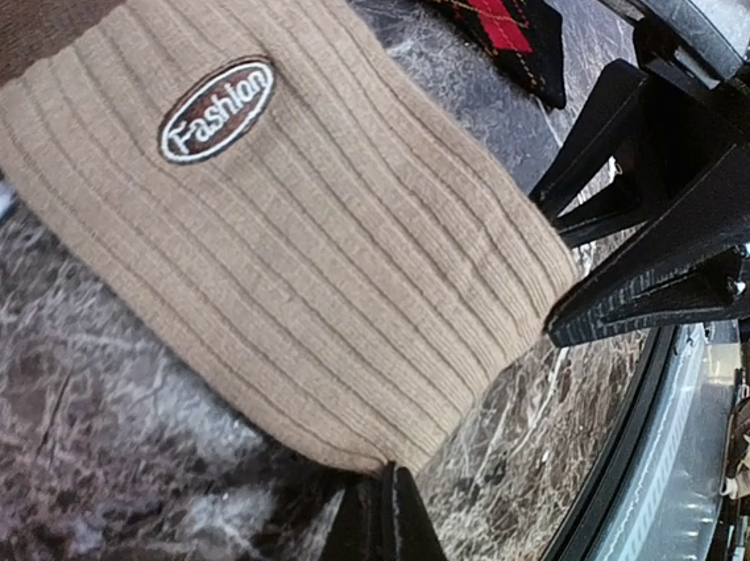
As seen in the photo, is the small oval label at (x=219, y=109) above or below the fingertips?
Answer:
above
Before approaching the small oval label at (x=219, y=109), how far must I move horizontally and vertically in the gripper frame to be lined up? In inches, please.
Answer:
left: 1.4 in / up: 3.0 in
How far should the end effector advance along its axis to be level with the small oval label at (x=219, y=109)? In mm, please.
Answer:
30 mm
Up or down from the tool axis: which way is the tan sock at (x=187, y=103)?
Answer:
up
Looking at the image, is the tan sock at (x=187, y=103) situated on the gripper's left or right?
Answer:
left
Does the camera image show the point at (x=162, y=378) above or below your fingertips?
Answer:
above
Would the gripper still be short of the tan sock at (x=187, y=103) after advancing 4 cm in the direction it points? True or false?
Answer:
false
